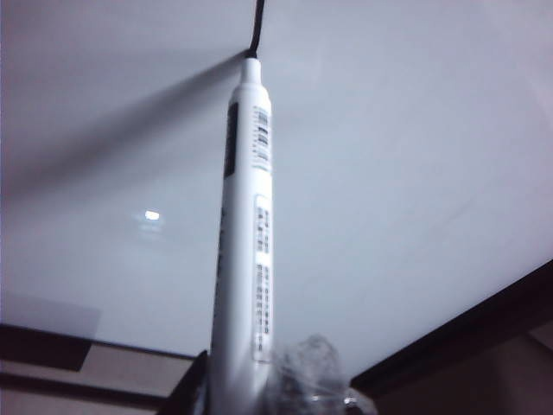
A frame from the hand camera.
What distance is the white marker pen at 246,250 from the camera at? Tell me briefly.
About 9.5 cm from the camera.
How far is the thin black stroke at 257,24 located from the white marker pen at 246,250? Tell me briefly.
Close to 8.4 cm.
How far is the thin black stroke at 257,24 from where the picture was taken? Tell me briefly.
Around 13.6 cm.
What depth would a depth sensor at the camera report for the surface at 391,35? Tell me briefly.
13.6 cm or so.
